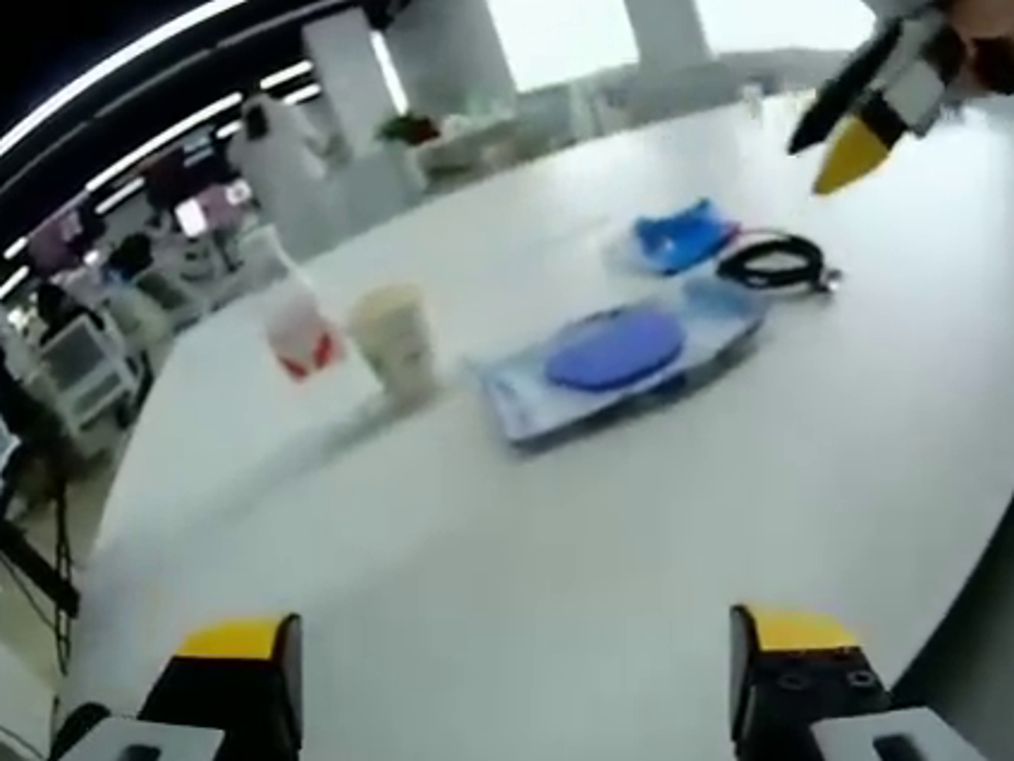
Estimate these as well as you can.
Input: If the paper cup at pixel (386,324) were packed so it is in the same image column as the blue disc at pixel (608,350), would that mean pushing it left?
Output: no
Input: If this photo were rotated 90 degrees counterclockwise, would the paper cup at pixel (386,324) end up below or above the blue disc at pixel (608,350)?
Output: below
